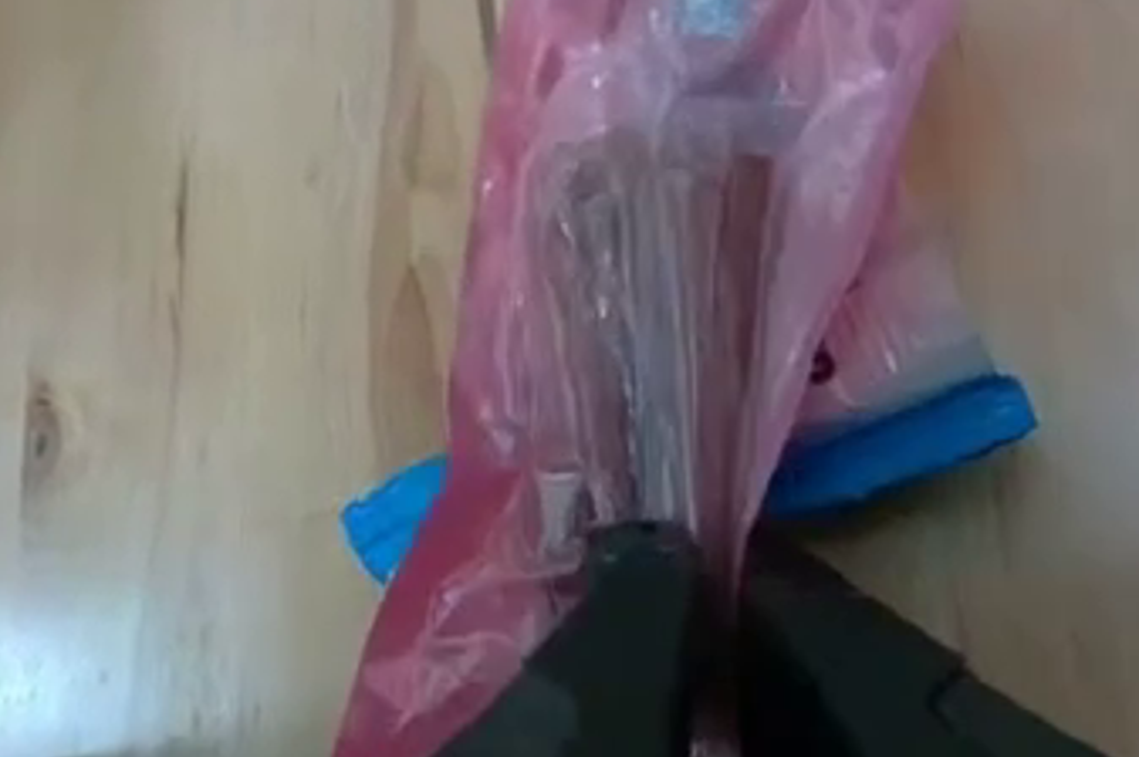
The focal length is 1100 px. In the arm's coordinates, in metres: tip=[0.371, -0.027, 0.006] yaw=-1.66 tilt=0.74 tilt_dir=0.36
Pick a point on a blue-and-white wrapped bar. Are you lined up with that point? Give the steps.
Blue-and-white wrapped bar: pixel (877, 451)
Going straight down, the gripper lands at: (750, 588)
Gap right in the picture ≈ 0.017 m
Gap up in the picture ≈ 0.011 m
Picture right, in the arm's axes = (cos(yaw), sin(yaw)) = (cos(-1.66), sin(-1.66)) = (-0.089, -0.996)
Picture up, in the arm's axes = (-sin(yaw), cos(yaw)) = (0.996, -0.089)
Move = gap right * picture right + gap up * picture up = 0.017 * (-0.089, -0.996) + 0.011 * (0.996, -0.089) = (0.009, -0.018) m
Goal = tip + move = (0.371, -0.027) + (0.009, -0.018) = (0.380, -0.045) m
Distance to move = sqrt(0.009^2 + (-0.018)^2) = 0.02012 m
Lined up (within 0.02 m)? 0.02012 >= 0.02, so no
